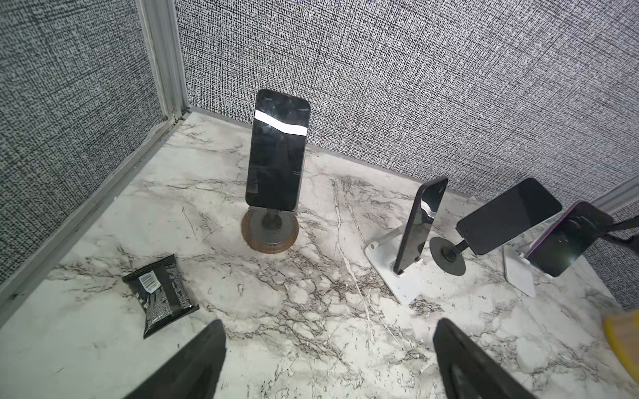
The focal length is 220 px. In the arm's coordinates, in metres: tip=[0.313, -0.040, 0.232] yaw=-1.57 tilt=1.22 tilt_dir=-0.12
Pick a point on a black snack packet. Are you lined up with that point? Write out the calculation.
Black snack packet: at (156, 284)
Spot straight below the gripper: (265, 388)
Offset right in the image: about -0.144 m
Offset up in the image: about 0.085 m
Image right, in the arm's axes = (cos(yaw), sin(yaw)) = (cos(-1.57), sin(-1.57)) = (0.001, -1.000)
Image up, in the arm's axes = (-sin(yaw), cos(yaw)) = (1.000, 0.001)
Move = offset right * image right + offset up * image up = -0.144 * (0.001, -1.000) + 0.085 * (1.000, 0.001) = (0.085, 0.144) m
New position = tip + move = (0.313, -0.040) + (0.085, 0.144) = (0.398, 0.104) m
Distance to move = sqrt(0.085^2 + 0.144^2) = 0.167 m
Lined up (within 0.02 m)? 0.167 >= 0.02, so no
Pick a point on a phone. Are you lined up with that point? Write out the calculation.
Phone: at (283, 111)
Spot straight below the gripper: (265, 388)
Offset right in the image: about -0.043 m (measured in the arm's xy plane; from this camera angle, the point appears right of the landing spot)
Offset up in the image: about 0.258 m
Image right, in the arm's axes = (cos(yaw), sin(yaw)) = (cos(-1.57), sin(-1.57)) = (0.001, -1.000)
Image up, in the arm's axes = (-sin(yaw), cos(yaw)) = (1.000, 0.001)
Move = offset right * image right + offset up * image up = -0.043 * (0.001, -1.000) + 0.258 * (1.000, 0.001) = (0.258, 0.043) m
New position = tip + move = (0.313, -0.040) + (0.258, 0.043) = (0.571, 0.003) m
Distance to move = sqrt(0.258^2 + 0.043^2) = 0.262 m
Lined up (within 0.02 m)? 0.262 >= 0.02, so no
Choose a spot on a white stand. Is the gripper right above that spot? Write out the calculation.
White stand: at (407, 284)
Spot straight below the gripper: (265, 388)
Offset right in the image: about 0.218 m
Offset up in the image: about 0.138 m
Image right, in the arm's axes = (cos(yaw), sin(yaw)) = (cos(-1.57), sin(-1.57)) = (0.001, -1.000)
Image up, in the arm's axes = (-sin(yaw), cos(yaw)) = (1.000, 0.001)
Move = offset right * image right + offset up * image up = 0.218 * (0.001, -1.000) + 0.138 * (1.000, 0.001) = (0.138, -0.218) m
New position = tip + move = (0.313, -0.040) + (0.138, -0.218) = (0.451, -0.258) m
Distance to move = sqrt(0.138^2 + (-0.218)^2) = 0.258 m
Lined up (within 0.02 m)? 0.258 >= 0.02, so no
